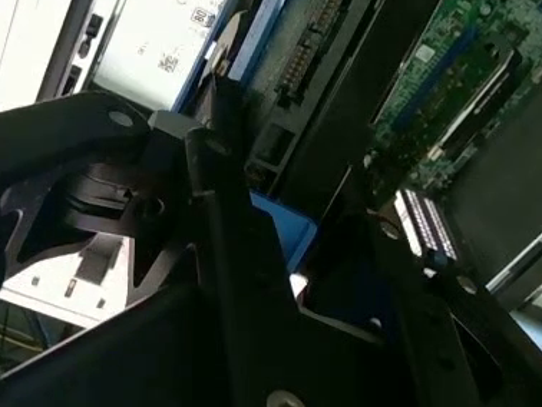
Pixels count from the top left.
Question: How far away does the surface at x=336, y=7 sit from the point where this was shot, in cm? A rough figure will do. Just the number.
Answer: 12

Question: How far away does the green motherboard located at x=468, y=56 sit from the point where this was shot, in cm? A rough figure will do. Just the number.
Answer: 45

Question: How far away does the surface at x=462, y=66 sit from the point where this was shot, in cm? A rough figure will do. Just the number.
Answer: 45

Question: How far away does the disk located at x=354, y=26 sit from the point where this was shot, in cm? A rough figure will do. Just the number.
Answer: 12

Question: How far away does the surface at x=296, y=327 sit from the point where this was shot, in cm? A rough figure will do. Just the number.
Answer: 8

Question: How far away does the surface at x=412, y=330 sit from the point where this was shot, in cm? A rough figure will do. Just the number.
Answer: 9

